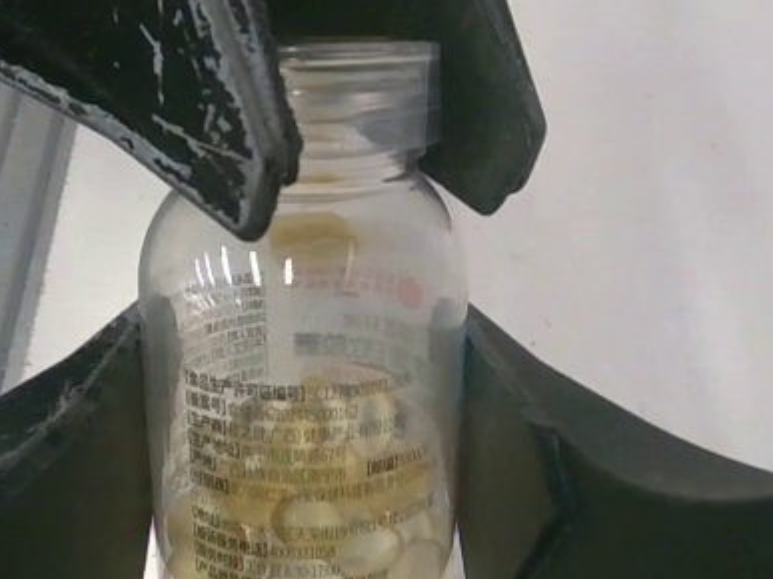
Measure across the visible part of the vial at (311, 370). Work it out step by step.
Physical size ≈ 4.7 cm
Edges: (146, 380), (459, 362)
Size in the image = √((459 − 146)² + (380 − 362)²) = 314 px
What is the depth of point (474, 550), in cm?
11.7
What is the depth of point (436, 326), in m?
0.112
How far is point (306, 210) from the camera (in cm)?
10.4
